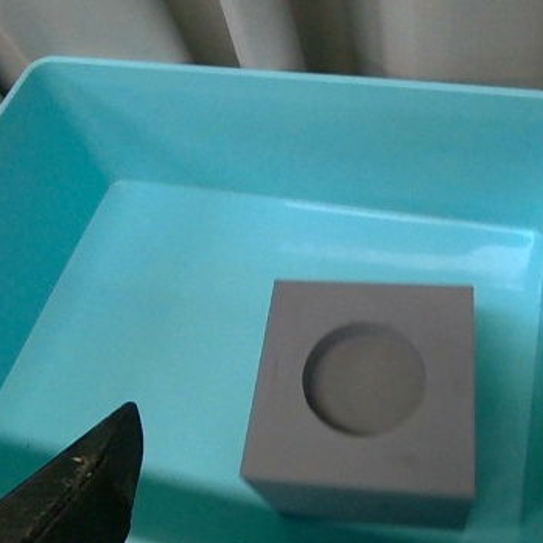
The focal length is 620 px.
To line up with the blue box at pixel (304, 134), the gripper should sidestep left.
Horizontal move in the image needed to bring the blue box at pixel (304, 134) to the round-recess cube at pixel (442, 338): right.
The way the round-recess cube at pixel (442, 338) must go, vertically in the frame, to land at the blue box at pixel (304, 134) is up.
